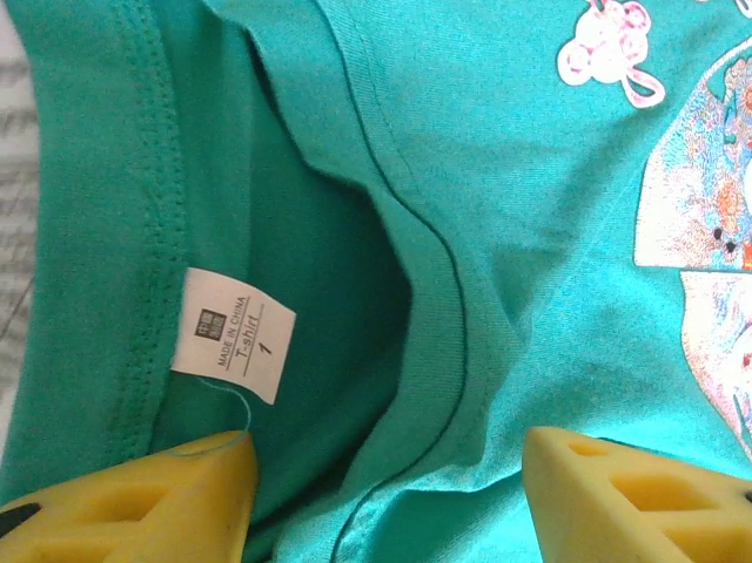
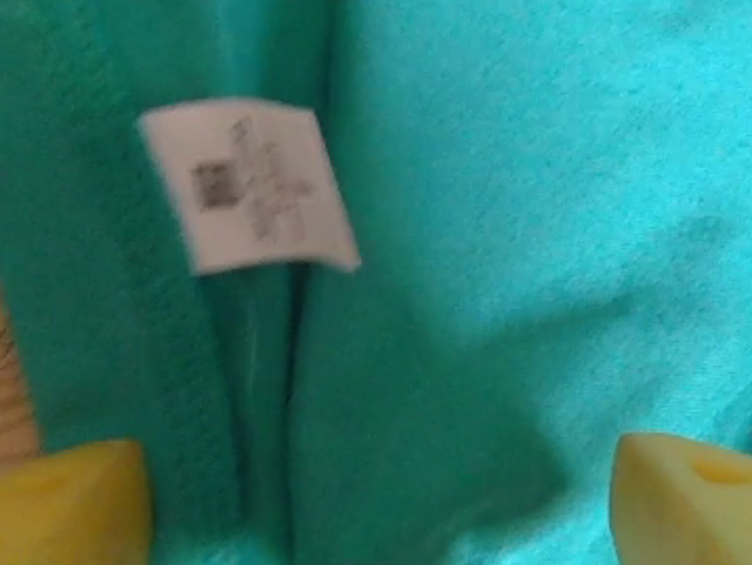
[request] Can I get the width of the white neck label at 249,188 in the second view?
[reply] 1.9 centimeters
